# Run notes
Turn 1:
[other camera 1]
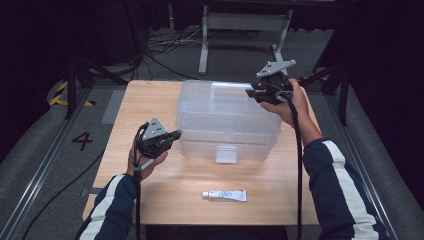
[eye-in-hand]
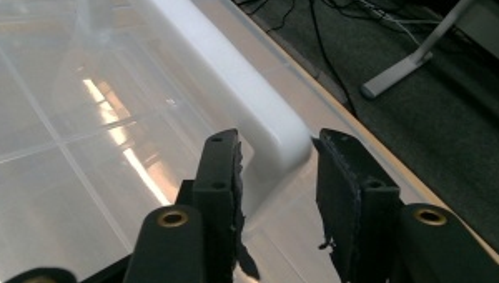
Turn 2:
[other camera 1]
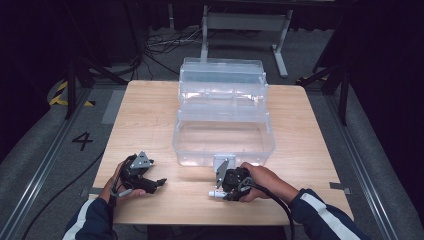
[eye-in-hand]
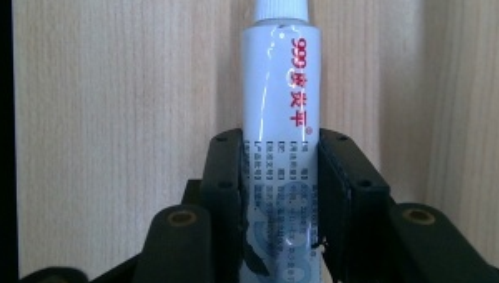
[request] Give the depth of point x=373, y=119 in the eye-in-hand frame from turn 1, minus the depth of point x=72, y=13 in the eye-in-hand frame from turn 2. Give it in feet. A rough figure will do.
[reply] 4 ft
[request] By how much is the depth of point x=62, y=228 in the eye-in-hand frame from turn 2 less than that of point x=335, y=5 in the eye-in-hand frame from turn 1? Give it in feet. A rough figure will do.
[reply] 5 ft
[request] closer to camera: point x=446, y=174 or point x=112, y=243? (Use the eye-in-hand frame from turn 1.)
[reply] point x=112, y=243
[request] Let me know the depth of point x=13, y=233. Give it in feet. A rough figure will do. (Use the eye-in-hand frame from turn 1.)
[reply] roughly 1 ft
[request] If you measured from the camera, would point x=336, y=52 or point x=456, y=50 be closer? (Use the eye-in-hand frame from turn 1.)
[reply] point x=336, y=52
